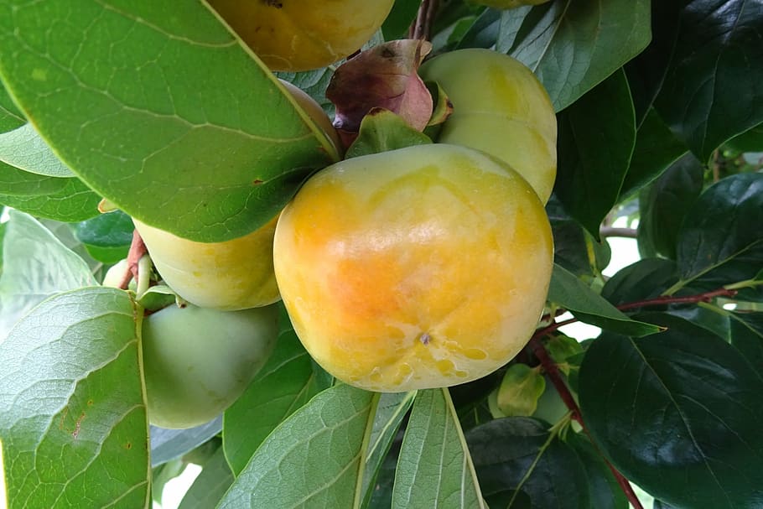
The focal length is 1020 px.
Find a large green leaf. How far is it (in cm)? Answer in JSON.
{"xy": [594, 151], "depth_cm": 36.6}
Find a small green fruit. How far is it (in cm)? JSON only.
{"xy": [202, 360], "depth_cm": 35.4}
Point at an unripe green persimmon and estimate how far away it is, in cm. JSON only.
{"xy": [414, 267], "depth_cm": 24.4}
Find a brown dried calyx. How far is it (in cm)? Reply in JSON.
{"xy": [381, 86], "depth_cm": 28.7}
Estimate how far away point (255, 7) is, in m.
0.265
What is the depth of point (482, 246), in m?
0.245
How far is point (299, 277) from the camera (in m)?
0.254
